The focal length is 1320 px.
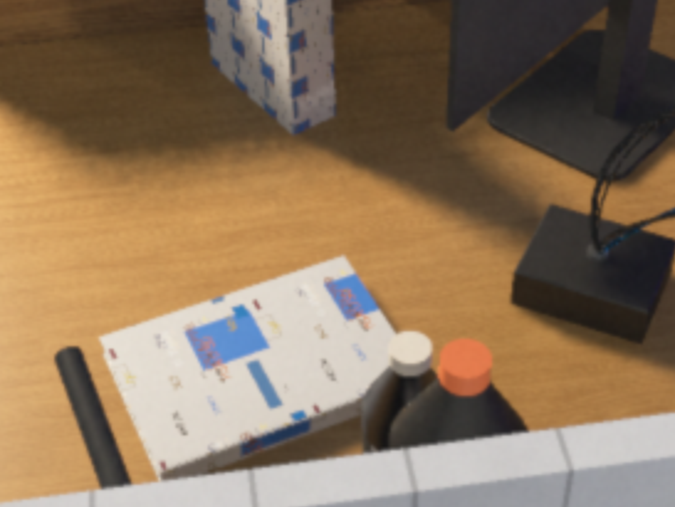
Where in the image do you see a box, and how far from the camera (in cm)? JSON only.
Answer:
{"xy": [268, 3], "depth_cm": 131.3}

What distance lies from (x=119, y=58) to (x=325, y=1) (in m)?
0.303

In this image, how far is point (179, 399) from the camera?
1113 millimetres

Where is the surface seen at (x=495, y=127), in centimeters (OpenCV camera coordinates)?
(16.6, -13.3, 139.0)

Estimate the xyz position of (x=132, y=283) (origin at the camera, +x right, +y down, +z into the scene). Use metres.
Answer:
(-0.194, 0.028, 1.246)

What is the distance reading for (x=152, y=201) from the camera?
132.8cm

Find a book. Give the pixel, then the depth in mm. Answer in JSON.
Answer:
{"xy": [250, 369], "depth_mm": 1135}

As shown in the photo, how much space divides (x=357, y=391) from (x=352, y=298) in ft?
0.364

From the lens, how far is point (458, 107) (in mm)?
1161

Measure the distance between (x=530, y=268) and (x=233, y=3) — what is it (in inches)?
17.21

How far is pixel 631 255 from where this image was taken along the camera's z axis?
3.912 ft

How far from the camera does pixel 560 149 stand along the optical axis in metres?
1.356

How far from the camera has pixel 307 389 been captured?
44.01 inches

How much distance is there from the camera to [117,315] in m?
1.216

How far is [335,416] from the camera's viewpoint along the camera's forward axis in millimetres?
1111
